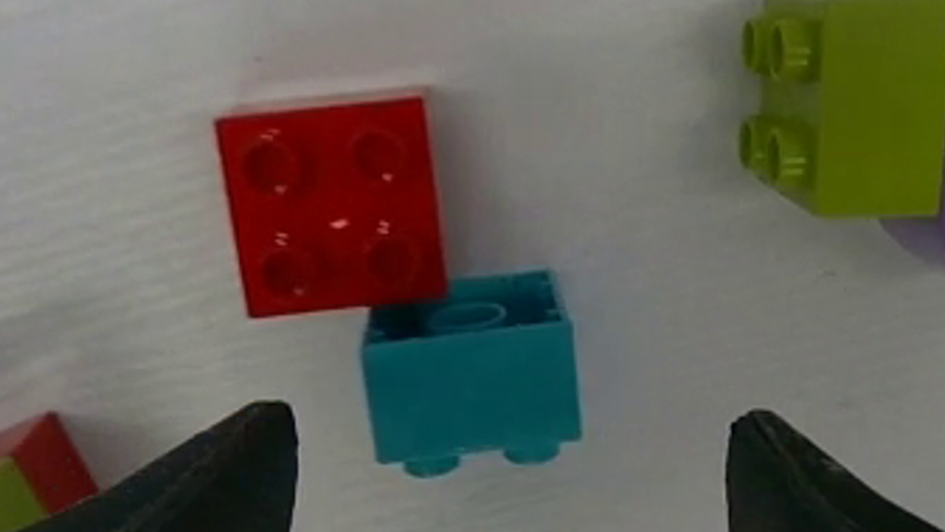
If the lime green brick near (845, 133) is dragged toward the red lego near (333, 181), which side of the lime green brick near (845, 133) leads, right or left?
Left
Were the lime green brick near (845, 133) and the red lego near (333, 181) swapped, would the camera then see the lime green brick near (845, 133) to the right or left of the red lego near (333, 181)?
Left
